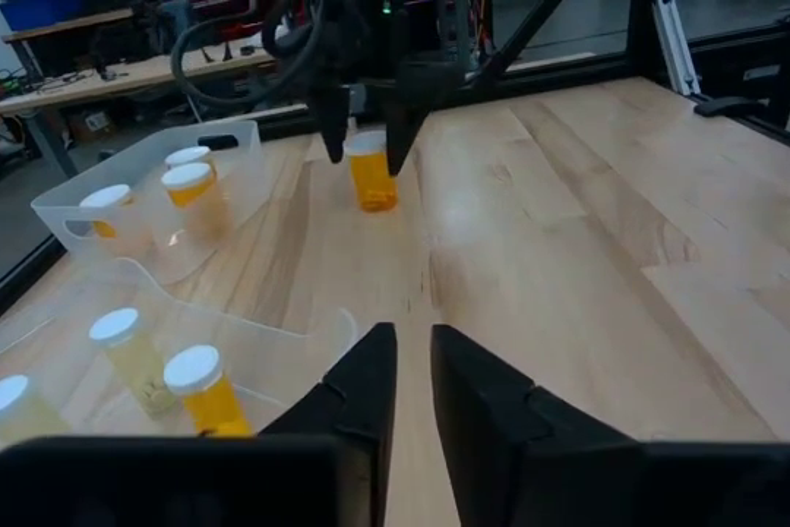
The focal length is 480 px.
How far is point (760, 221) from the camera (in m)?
0.345
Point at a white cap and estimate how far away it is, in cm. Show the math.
Pixel: (193, 368)
Endpoints: (165, 384), (220, 357)
Span in pixels = √((220 − 165)² + (384 − 357)²) = 61 px
Real span ≈ 2.7 cm
Distance from the camera = focal length × real span ÷ span in pixels = 480 × 2.7 ÷ 61 = 21.2 cm
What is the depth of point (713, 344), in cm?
26.1
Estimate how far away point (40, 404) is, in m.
0.238
